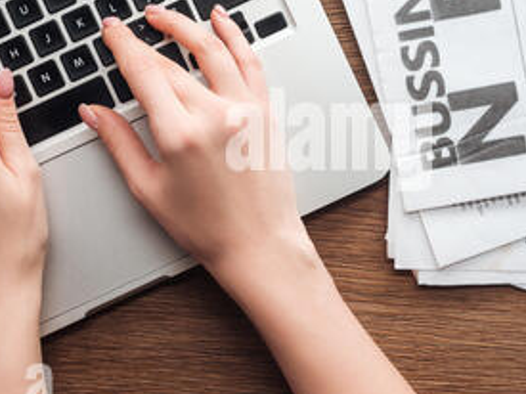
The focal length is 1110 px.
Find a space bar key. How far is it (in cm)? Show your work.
Pixel: (62, 111)
Edge pixels: (25, 131), (106, 87)
Apparent span = sqrt((106 - 25)**2 + (131 - 87)**2) = 92 px
True span ~ 4.8 cm
Depth = focal length * true span / apparent span = 1110 * 4.8 / 92 = 57.9 cm
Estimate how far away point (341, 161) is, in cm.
60.9
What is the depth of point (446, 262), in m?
0.629
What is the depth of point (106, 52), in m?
0.584
